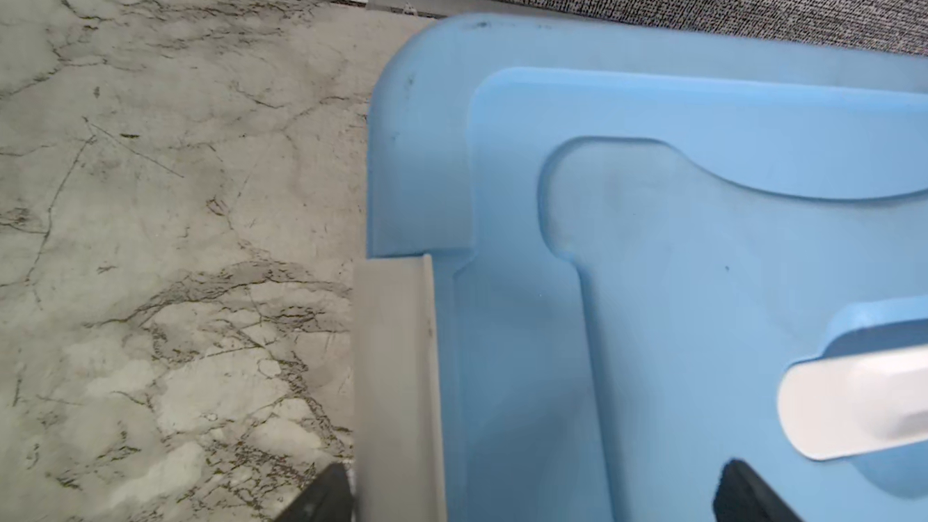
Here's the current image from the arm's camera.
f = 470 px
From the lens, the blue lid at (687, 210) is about 5.6 inches away.
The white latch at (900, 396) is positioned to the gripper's right.
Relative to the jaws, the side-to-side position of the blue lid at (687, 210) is 1.9 inches right.
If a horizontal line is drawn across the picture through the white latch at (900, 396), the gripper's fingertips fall below it.
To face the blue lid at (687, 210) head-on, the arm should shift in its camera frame up.
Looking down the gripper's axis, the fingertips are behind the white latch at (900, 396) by 1.6 inches.
